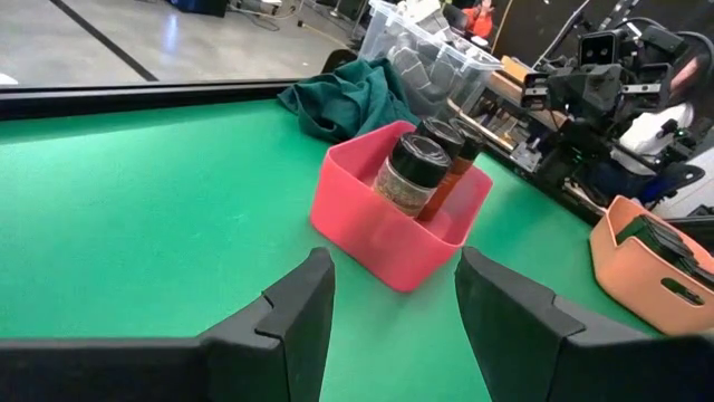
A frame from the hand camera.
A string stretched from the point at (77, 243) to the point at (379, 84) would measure 39 cm.
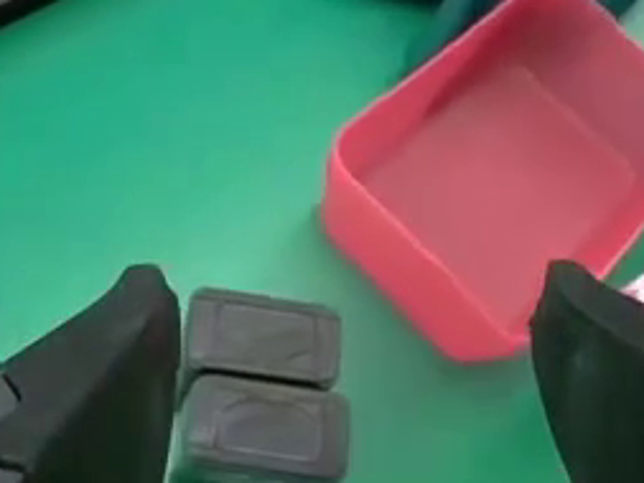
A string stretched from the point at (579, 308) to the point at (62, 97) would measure 37 cm.
